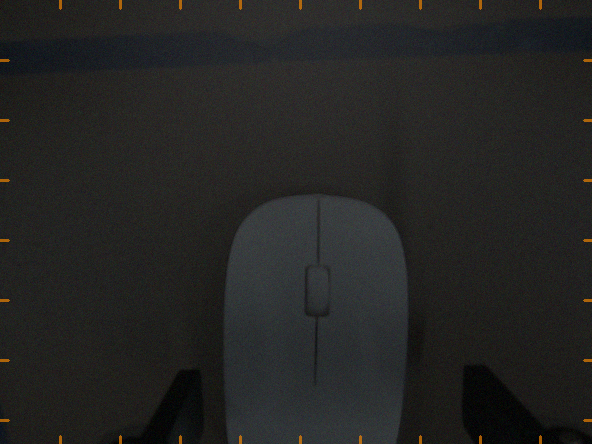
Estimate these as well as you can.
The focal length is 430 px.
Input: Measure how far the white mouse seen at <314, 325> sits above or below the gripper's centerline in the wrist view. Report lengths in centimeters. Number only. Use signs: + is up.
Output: 2.7
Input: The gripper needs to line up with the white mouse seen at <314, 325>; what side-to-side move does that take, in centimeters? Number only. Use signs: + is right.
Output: -0.6
